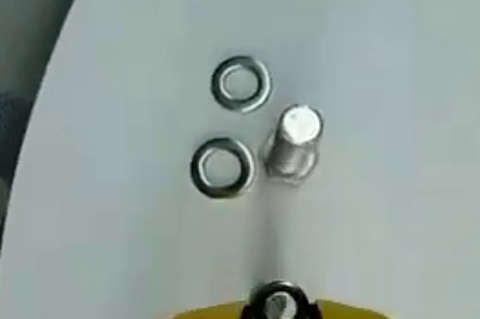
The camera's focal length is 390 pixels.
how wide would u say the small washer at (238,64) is 0.036 m.
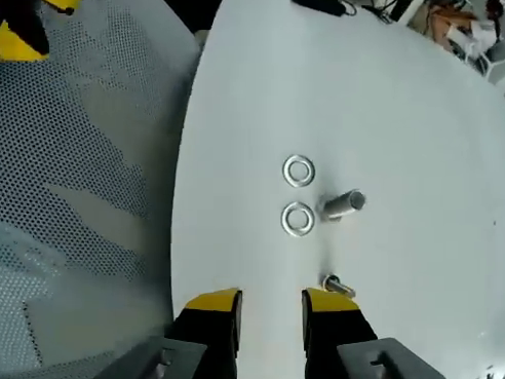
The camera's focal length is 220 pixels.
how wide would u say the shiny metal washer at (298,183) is 0.036 m.
